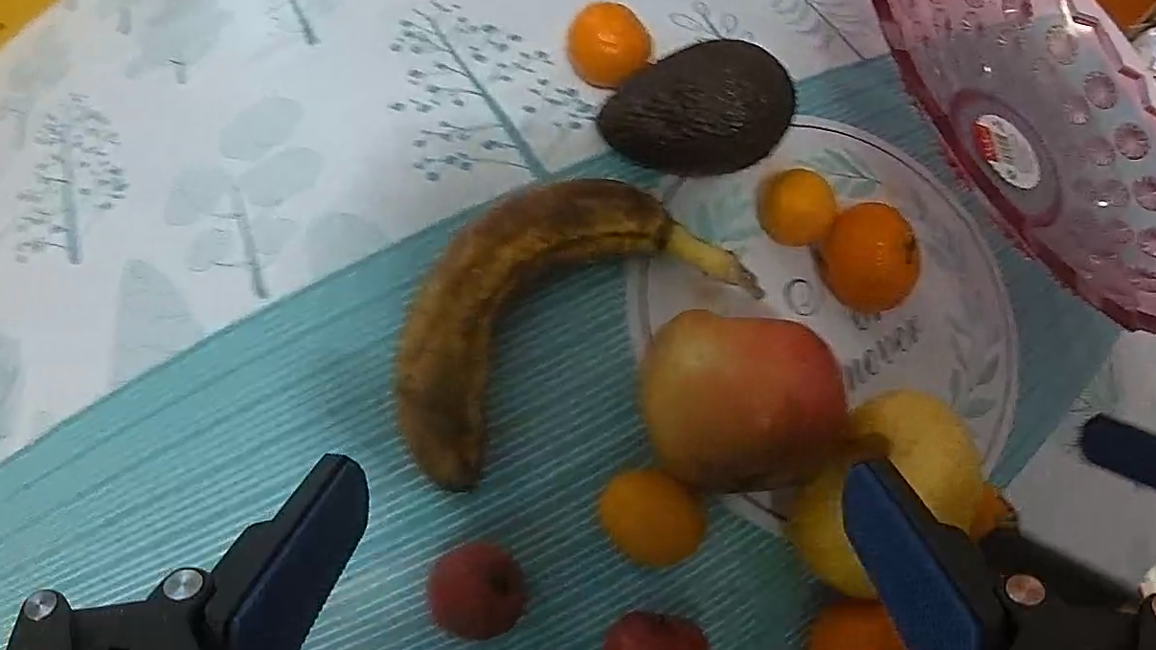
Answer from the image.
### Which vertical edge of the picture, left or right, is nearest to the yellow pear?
right

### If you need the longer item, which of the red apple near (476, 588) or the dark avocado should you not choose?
the red apple

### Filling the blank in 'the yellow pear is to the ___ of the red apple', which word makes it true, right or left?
right

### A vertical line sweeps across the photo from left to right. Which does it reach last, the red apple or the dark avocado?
the dark avocado

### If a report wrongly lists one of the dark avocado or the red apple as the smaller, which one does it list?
the dark avocado

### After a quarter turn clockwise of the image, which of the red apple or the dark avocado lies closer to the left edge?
the red apple

